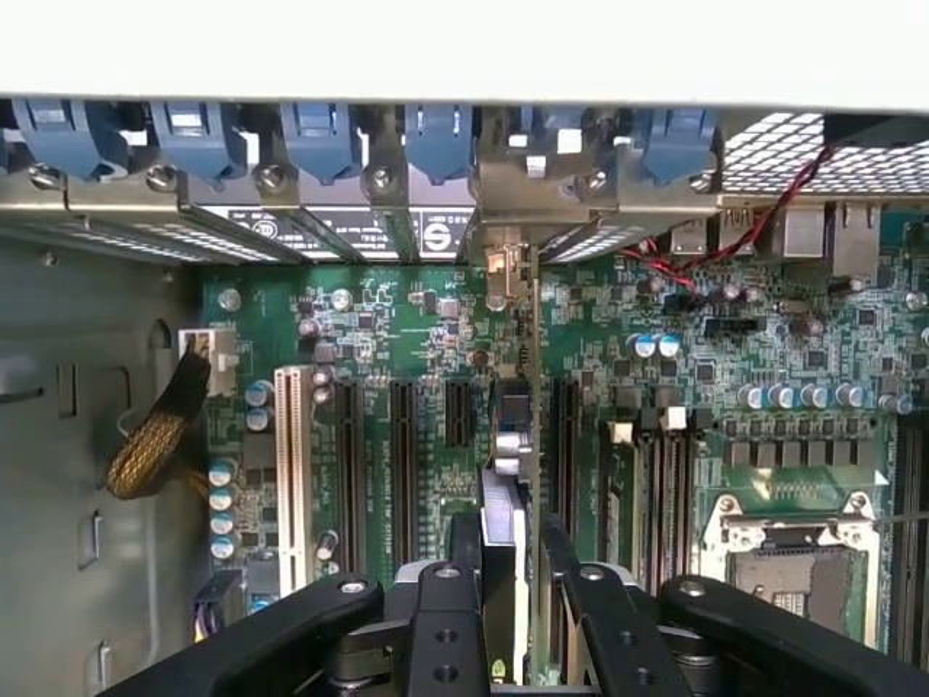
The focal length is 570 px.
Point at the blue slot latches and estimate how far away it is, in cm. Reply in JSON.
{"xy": [436, 143], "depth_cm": 9.5}
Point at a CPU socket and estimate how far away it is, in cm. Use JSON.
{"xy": [793, 559], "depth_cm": 22.8}
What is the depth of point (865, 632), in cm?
23.4
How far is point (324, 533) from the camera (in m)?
0.217
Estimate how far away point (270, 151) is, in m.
0.102
